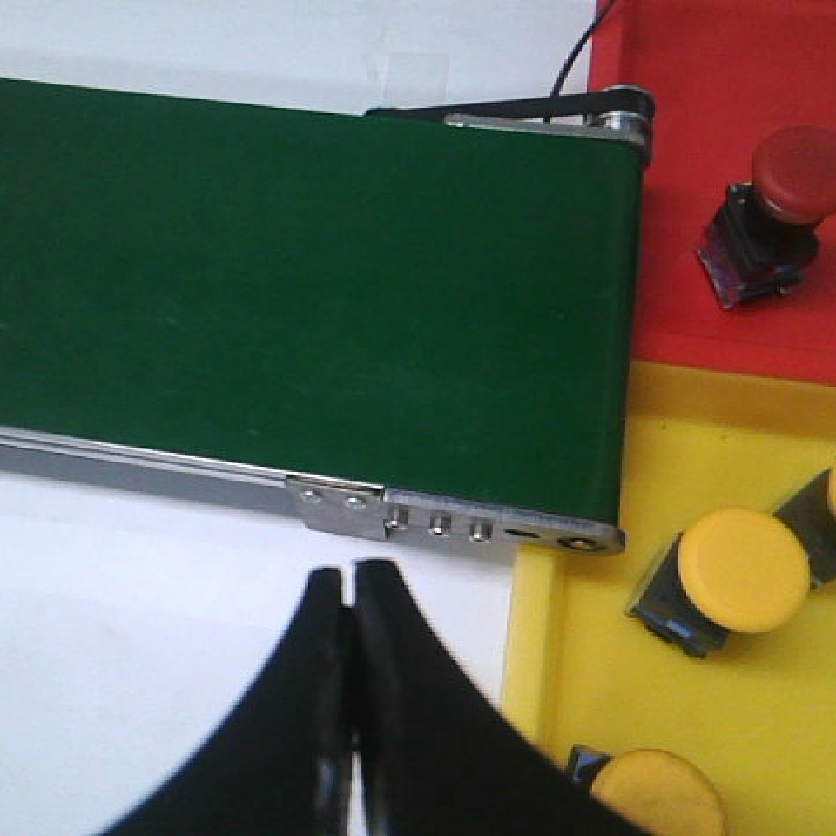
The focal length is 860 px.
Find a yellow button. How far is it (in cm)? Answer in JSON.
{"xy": [741, 558], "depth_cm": 26.4}
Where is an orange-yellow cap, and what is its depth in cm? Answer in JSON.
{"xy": [648, 784], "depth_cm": 24.4}
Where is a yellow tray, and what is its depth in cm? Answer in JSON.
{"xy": [791, 714], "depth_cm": 31.5}
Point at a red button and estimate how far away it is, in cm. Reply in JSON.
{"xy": [807, 166], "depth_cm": 31.3}
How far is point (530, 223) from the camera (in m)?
0.32
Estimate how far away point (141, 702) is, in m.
0.34
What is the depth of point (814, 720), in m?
0.31
